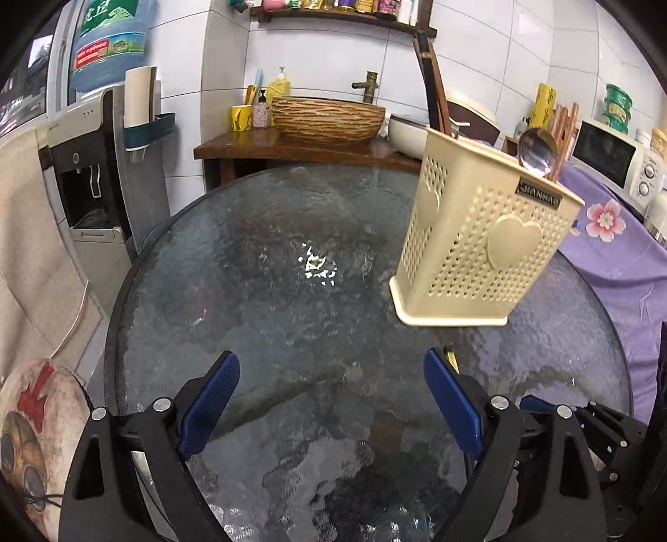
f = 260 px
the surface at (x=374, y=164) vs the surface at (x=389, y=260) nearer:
surface at (x=389, y=260)
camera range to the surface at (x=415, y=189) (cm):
51.0
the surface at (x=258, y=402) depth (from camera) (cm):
15.3
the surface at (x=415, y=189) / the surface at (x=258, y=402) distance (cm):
50.8
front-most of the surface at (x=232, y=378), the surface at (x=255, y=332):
surface at (x=232, y=378)
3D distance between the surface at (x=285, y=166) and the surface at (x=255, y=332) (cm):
42.9
